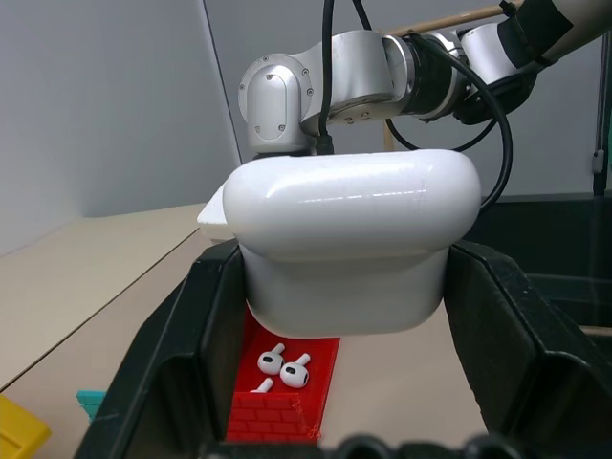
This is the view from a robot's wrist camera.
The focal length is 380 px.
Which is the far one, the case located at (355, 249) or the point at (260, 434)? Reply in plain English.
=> My answer is the point at (260, 434).
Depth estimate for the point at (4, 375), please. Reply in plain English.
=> That's 314 mm.
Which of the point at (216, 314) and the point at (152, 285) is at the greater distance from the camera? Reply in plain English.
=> I think the point at (152, 285).
